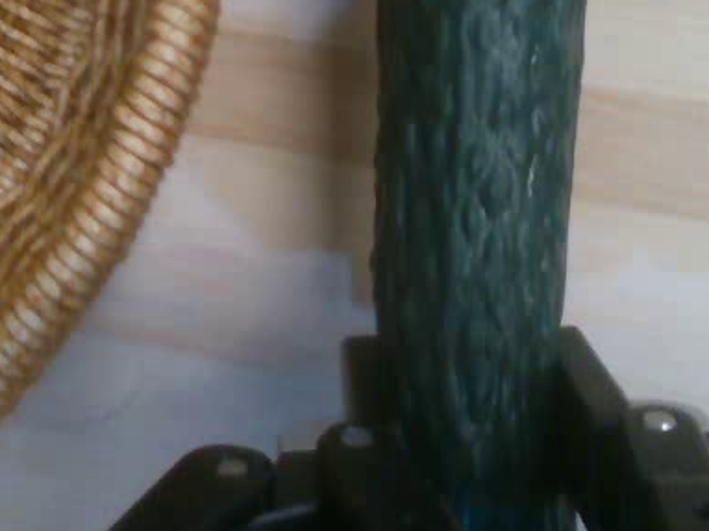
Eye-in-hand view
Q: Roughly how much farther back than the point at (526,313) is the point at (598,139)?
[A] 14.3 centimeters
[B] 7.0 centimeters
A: [B] 7.0 centimeters
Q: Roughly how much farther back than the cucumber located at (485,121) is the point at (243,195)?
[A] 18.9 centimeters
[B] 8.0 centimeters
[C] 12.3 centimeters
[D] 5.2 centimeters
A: [B] 8.0 centimeters
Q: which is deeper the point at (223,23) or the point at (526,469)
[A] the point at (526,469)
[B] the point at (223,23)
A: [B] the point at (223,23)
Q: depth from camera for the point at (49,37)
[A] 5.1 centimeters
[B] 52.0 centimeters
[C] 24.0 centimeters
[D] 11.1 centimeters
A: [C] 24.0 centimeters
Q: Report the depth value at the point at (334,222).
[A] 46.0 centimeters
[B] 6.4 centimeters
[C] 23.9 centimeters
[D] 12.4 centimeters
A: [C] 23.9 centimeters
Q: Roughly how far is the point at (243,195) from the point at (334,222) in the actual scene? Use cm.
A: 2.1 centimeters
